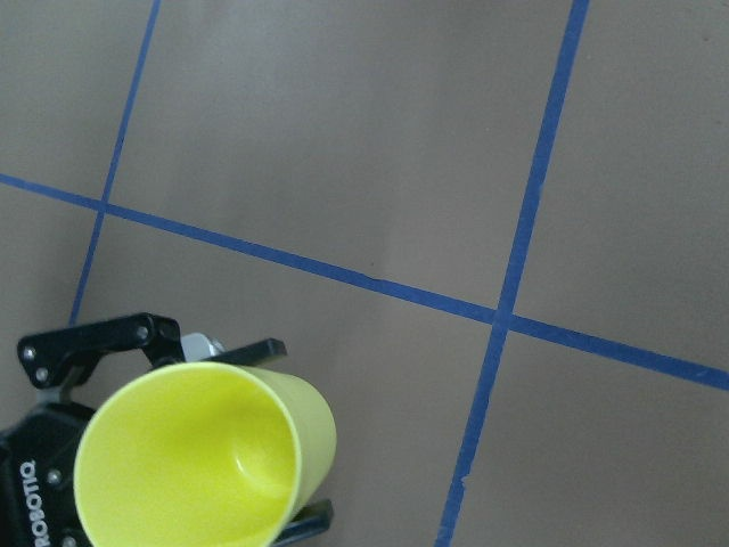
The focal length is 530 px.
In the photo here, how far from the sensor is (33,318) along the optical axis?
1.813ft

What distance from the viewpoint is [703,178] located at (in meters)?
0.30

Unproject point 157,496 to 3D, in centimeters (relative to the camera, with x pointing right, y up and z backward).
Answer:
(-8.0, -8.6, -20.2)

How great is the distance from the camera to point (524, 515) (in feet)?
1.04

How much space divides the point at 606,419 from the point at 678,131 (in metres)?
0.17

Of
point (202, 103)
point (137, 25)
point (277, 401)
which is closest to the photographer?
point (277, 401)

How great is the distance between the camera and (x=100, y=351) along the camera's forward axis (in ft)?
0.69

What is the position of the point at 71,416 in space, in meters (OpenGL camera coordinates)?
(-0.113, -0.056, -0.202)

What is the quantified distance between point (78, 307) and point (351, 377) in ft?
1.03

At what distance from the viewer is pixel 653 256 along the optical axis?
0.30 meters

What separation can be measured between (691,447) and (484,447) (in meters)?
0.11

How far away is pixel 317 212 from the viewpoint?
1.337 feet

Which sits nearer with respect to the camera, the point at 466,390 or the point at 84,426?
the point at 84,426

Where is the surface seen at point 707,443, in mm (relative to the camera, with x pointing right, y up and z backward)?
(184, -92, -280)

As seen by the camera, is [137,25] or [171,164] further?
[137,25]

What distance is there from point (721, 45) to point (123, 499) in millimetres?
378

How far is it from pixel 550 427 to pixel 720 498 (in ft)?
0.29

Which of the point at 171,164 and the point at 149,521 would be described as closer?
the point at 149,521

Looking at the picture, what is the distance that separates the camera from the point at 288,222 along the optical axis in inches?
16.48

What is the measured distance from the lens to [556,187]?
33.0cm

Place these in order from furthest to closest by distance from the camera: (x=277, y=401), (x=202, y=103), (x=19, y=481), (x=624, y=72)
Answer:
(x=202, y=103) > (x=624, y=72) > (x=19, y=481) > (x=277, y=401)

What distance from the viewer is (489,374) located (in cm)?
33.5

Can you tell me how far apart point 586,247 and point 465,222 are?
7.7 centimetres
